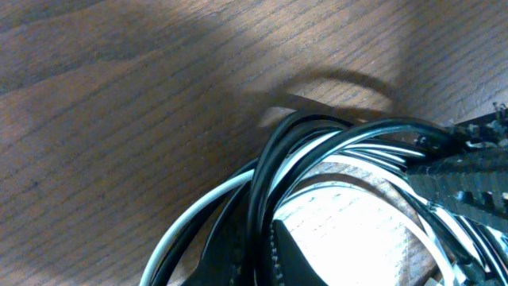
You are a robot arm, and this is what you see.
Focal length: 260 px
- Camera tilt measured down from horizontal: 81 deg
